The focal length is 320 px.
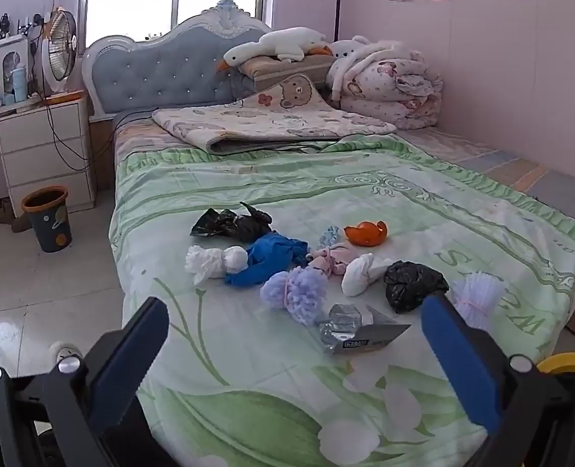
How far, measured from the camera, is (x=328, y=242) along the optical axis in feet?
1.639

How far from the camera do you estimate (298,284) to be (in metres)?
0.334

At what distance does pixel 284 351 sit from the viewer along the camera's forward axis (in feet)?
0.998

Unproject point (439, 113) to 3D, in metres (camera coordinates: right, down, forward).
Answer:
(1.007, -0.781, 1.791)

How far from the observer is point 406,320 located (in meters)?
0.346

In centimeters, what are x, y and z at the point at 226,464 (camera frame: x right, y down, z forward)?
(-5.0, 19.1, 20.4)

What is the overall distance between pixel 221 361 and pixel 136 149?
90.6cm

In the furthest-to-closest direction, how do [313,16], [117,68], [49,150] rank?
[313,16] > [117,68] > [49,150]

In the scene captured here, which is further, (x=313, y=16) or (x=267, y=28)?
(x=313, y=16)

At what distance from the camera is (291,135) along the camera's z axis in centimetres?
103.5

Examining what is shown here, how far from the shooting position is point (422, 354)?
305mm

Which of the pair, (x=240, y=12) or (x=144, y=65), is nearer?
(x=144, y=65)

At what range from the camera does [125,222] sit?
559 millimetres

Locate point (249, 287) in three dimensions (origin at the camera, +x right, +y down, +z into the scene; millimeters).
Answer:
(-48, 68, 390)

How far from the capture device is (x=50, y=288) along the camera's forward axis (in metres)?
1.088

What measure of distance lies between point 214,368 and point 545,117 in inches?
72.40

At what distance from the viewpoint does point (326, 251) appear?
0.423 meters

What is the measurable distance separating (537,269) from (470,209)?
26.0 centimetres

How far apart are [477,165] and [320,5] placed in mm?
2081

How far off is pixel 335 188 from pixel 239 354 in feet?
1.666

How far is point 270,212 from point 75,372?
536 millimetres

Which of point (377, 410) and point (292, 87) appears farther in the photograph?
point (292, 87)

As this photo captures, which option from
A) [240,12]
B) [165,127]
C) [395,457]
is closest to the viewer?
[395,457]
